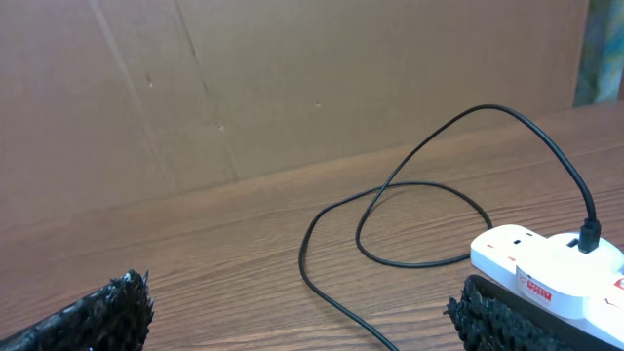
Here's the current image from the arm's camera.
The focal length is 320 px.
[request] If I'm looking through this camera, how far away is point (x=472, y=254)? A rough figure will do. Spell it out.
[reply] Three hundred fifteen millimetres
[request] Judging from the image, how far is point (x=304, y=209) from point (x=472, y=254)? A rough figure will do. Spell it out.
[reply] Two hundred fifty-three millimetres
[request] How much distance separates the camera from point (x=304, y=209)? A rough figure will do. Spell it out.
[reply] Five hundred millimetres
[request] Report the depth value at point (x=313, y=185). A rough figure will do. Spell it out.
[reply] Five hundred sixty-four millimetres
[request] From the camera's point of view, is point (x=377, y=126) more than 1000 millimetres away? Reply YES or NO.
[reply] NO
